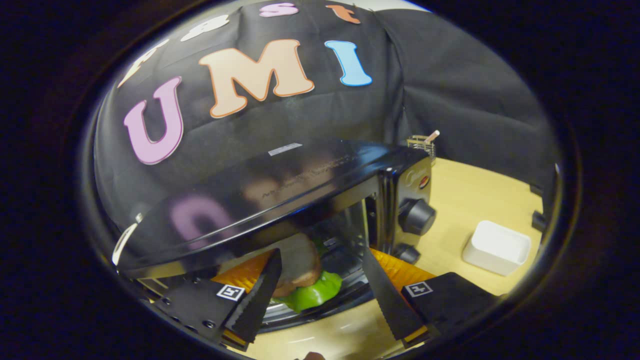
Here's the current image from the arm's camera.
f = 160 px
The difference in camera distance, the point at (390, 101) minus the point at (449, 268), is four hundred eighty-one millimetres.
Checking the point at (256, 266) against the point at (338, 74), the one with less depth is the point at (256, 266).
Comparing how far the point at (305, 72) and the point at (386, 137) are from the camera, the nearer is the point at (305, 72).
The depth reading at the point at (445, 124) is six hundred thirty-five millimetres.
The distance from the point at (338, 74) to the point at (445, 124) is six hundred twenty-six millimetres.
